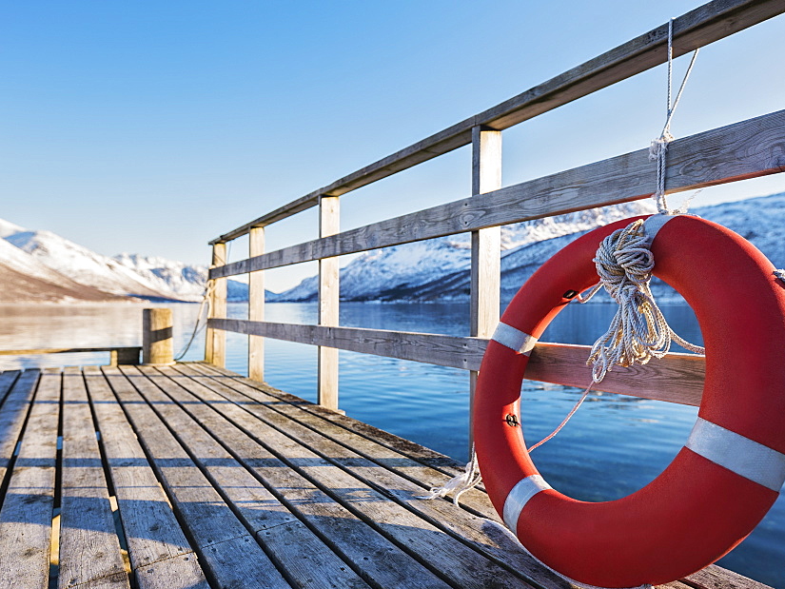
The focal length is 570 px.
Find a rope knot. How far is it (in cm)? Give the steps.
Pixel: (632, 302)
Endpoints: (628, 225), (632, 364)
Apparent size = sqrt((632 - 628)^2 + (364 - 225)^2) = 139 px
Actual size ≈ 31.4 cm
Distance = focal length * actual size / apparent size = 570 * 31.4 / 139 = 128.8 cm
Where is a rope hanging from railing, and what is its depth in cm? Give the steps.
Pixel: (666, 133)
Endpoints: (658, 211), (674, 17)
Apparent size = sqrt((674 - 658)^2 + (211 - 17)^2) = 195 px
Actual size ≈ 47.7 cm
Distance = focal length * actual size / apparent size = 570 * 47.7 / 195 = 139.4 cm
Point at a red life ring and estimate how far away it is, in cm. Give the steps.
Pixel: (716, 441)
Endpoints: (559, 572), (759, 252)
Apparent size = sqrt((759 - 559)^2 + (572 - 252)^2) = 377 px
Actual size ≈ 69.5 cm
Distance = focal length * actual size / apparent size = 570 * 69.5 / 377 = 105.1 cm
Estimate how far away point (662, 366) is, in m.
1.37
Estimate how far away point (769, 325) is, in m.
1.01
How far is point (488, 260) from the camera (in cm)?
194.6
